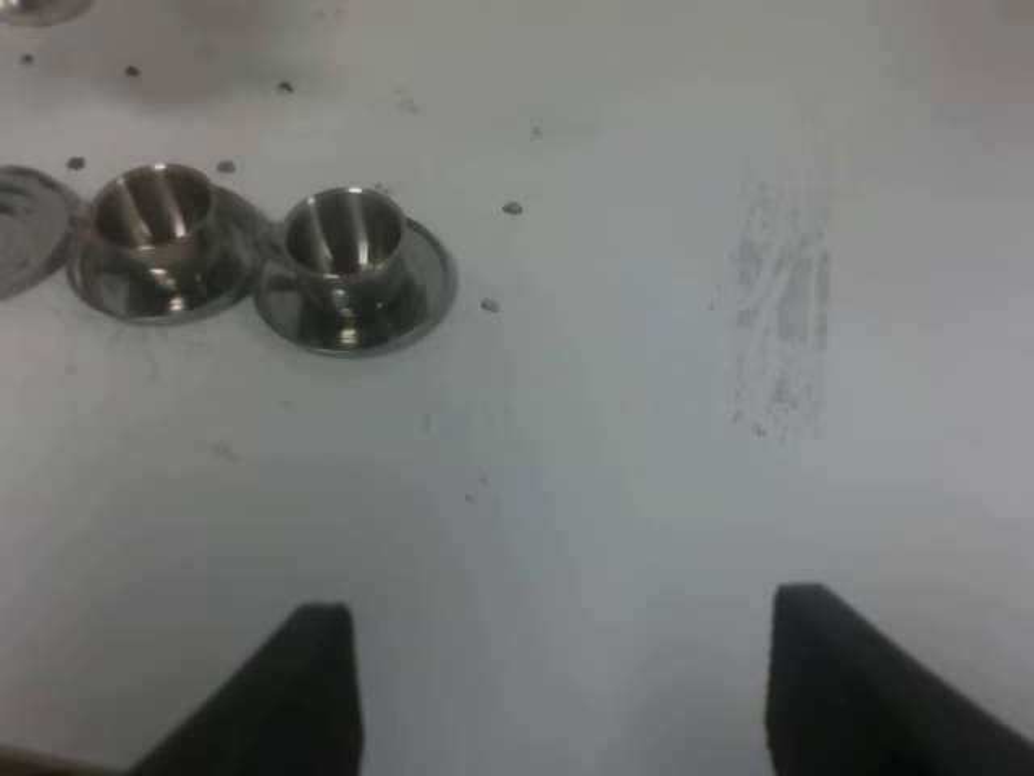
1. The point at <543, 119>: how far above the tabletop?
0.000 metres
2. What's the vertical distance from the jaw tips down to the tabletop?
0.241 metres
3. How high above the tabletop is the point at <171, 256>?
0.032 metres
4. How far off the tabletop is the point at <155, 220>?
0.025 metres
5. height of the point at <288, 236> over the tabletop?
0.040 metres
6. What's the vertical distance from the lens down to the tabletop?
0.354 metres
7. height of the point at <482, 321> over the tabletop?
0.000 metres
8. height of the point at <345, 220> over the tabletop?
0.033 metres
